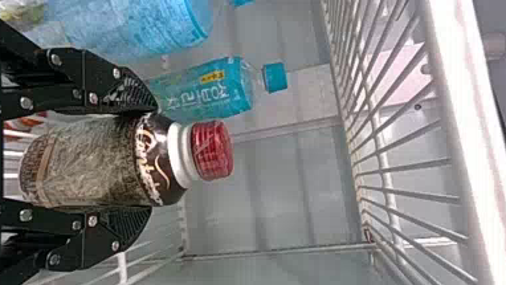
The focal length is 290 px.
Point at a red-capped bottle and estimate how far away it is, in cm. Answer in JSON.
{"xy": [123, 161], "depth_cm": 16.1}
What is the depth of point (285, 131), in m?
0.46
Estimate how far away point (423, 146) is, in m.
0.41
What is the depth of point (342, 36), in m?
0.35
